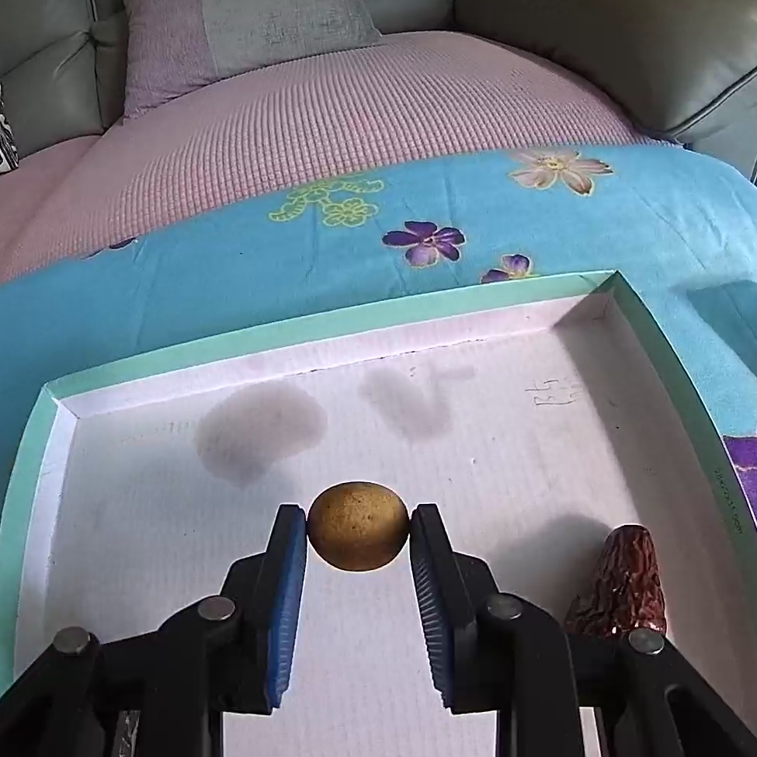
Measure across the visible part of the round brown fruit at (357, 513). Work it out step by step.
Real size ≈ 2.3 cm
Opposite edges: (357, 482), (357, 571)
Size in pixels = 571 − 482 = 89 px
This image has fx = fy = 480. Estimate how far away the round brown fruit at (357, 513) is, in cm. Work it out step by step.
Distance from the camera = focal length × real size / size in pixels = 480 × 2.3 / 89 = 12.4 cm
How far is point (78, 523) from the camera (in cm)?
19.3
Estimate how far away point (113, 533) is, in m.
0.19
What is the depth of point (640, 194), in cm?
26.8
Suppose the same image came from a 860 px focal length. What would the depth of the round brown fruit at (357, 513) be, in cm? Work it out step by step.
Distance from the camera = focal length × real size / size in pixels = 860 × 2.3 / 89 = 22.2 cm
